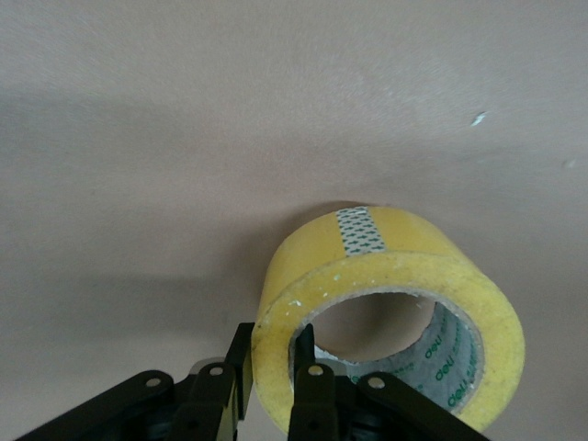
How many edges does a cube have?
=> 12 edges
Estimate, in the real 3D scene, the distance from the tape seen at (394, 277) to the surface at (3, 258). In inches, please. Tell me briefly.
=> Somewhere around 6.8 inches.
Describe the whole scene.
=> A roll of yellow packing tape is on a plain, pale grey surface, with green lettering on the inside of its core. A black gripper reaches in from the bottom of the photo, with one jaw inside the roll and one outside. Soft shadows fall across the surface, and there are a couple of small pale specks on the right.
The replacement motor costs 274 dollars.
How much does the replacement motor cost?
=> 274 dollars
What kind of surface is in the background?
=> A plain, light greyish surface
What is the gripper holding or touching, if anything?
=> The gripper has its jaws on either side of the wall of a roll of yellow tape.
